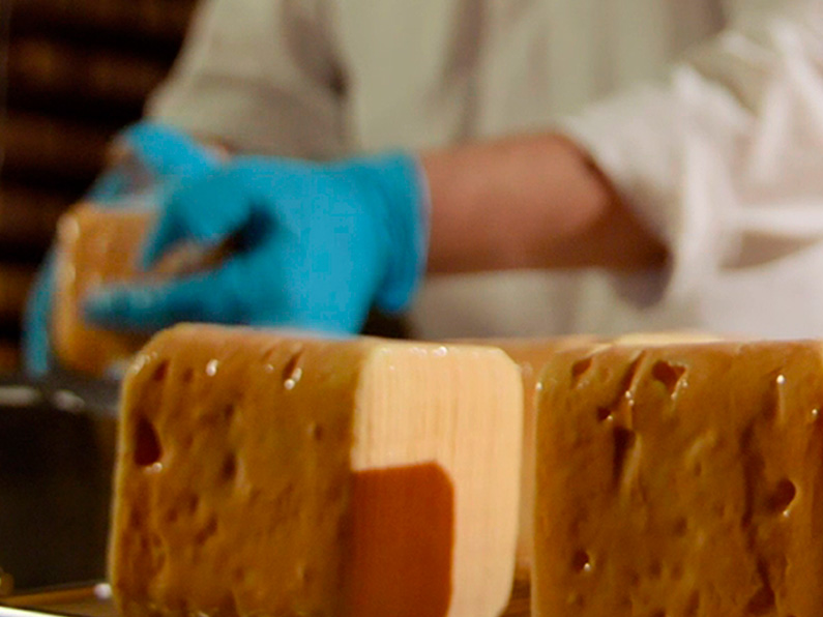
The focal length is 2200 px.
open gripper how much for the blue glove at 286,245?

0.1 meters

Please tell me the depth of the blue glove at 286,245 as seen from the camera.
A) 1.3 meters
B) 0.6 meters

A

